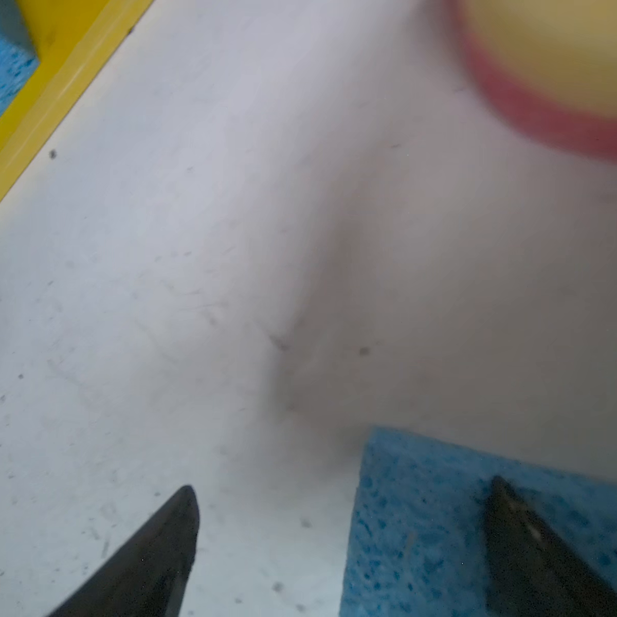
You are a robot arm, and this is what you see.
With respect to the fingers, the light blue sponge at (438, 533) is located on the right.
